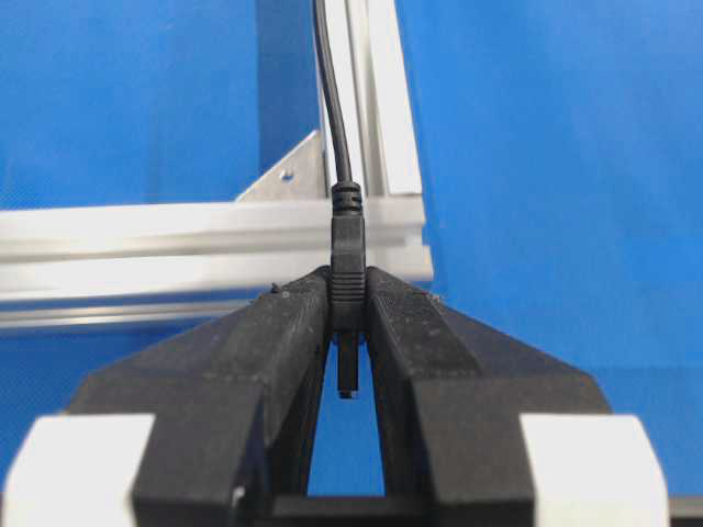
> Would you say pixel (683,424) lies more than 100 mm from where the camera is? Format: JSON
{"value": true}
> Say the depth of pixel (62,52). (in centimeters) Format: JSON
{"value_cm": 28.7}
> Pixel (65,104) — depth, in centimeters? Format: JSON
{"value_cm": 27.4}
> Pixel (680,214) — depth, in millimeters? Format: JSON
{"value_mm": 267}
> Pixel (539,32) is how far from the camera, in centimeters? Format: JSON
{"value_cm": 31.0}
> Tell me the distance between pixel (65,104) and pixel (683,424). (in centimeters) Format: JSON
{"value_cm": 25.3}
